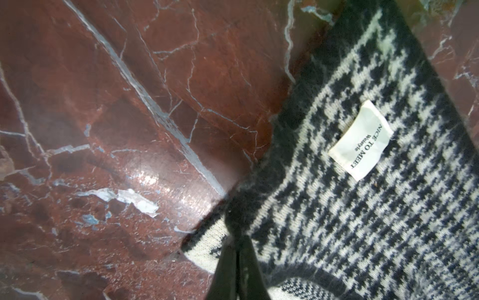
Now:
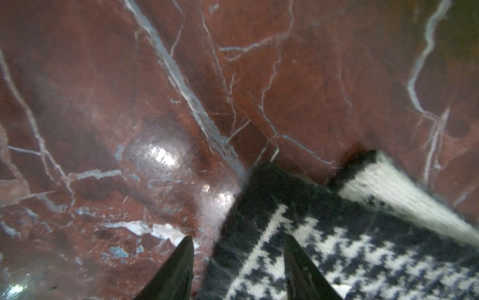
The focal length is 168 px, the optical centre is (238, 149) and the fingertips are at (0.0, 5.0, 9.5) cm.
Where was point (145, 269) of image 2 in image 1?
[114, 234]
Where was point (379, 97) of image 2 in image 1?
[267, 78]
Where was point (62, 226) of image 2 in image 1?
[41, 198]
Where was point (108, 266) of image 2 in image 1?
[81, 235]
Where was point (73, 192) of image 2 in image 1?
[51, 166]
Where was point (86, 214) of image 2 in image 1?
[62, 185]
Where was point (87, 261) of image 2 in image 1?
[63, 231]
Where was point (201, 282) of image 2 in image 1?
[165, 243]
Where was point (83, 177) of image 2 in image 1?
[59, 152]
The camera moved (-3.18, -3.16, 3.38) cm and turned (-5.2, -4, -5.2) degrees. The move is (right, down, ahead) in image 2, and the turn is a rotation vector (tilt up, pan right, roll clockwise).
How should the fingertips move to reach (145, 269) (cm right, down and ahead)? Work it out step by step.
Same point in image 1: (114, 234)
Lens distortion: small
Without the rotation = (114, 234) rotated by (5.2, 4, 5.2) degrees = (129, 202)
Disparity in y = 202 - 269 = -67 px
Pixels from centre = 202 - 149 = 53 px
Depth = (focal length · move down - pixels from centre · move ahead) / disparity = (168 · (-3.16) - 53 · 3.38) / (-67) = (-530.88 - 179.14) / (-67) = -710.02 / (-67) = 10.6 cm
Right of the camera ≈ -5.9 cm
Down from the camera ≈ 7.1 cm
From the fingertips = (right, down, depth) - fingertips = (-5.9, 7.1, 10.6) - (0.0, 5.0, 9.5) = (-5.9, 2.1, 1.1) cm
Between the fingers? no
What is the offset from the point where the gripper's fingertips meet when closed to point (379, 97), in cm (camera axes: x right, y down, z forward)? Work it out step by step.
Same point in image 1: (267, 78)
Lens distortion: small
Without the rotation = (267, 78) rotated by (5.2, 4, 5.2) degrees = (288, 62)
Disparity in x = 288 - 379 = -91 px
Pixels from centre = 288 - 238 = 50 px
Depth = (focal length · move right - pixels from centre · move ahead) / disparity = (168 · (-3.18) - 50 · 3.38) / (-91) = (-534.24 - 169) / (-91) = -703.24 / (-91) = 7.7 cm
Right of the camera = (x - centre x) · depth / focal length = (379 - 238) · 7.7 / 168 = 6.5 cm
Down from the camera = (y - centre y) · depth / focal length = (97 - 149) · 7.7 / 168 = -2.4 cm
From the fingertips = (right, down, depth) - fingertips = (6.5, -2.4, 7.7) - (0.0, 5.0, 9.5) = (6.5, -7.4, -1.8) cm
Between the fingers? no
